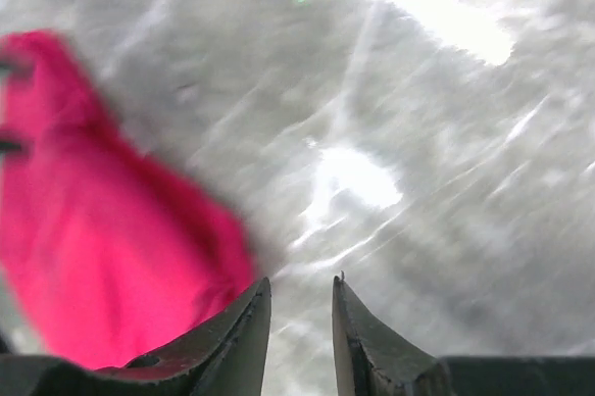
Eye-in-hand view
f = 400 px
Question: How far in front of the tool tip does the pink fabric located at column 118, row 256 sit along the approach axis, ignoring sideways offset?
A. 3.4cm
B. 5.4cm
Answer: B

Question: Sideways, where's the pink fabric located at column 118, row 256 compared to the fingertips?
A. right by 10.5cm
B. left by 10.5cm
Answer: B

